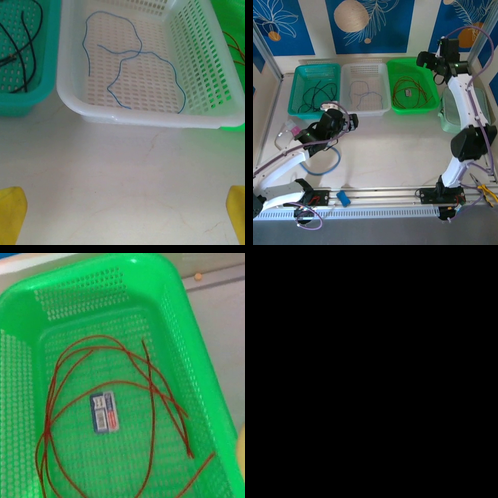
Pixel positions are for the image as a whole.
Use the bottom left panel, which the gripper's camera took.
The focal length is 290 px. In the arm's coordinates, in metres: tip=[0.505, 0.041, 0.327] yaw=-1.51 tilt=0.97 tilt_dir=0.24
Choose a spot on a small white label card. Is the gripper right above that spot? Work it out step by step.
Small white label card: pixel (103, 412)
Going straight down, the gripper lands at: (152, 472)
Gap right in the image ≈ -0.060 m
Gap up in the image ≈ 0.076 m
Image right, in the arm's axes = (cos(yaw), sin(yaw)) = (cos(-1.51), sin(-1.51)) = (0.061, -0.998)
Image up, in the arm's axes = (-sin(yaw), cos(yaw)) = (0.998, 0.061)
Move = gap right × image right + gap up × image up = -0.060 × (0.061, -0.998) + 0.076 × (0.998, 0.061) = (0.072, 0.065) m
New position = tip + move = (0.505, 0.041) + (0.072, 0.065) = (0.577, 0.106) m
Distance to move = √(0.072² + 0.065²) = 0.097 m
Lined up (within 0.02 m)? 0.097 ≥ 0.02, so no
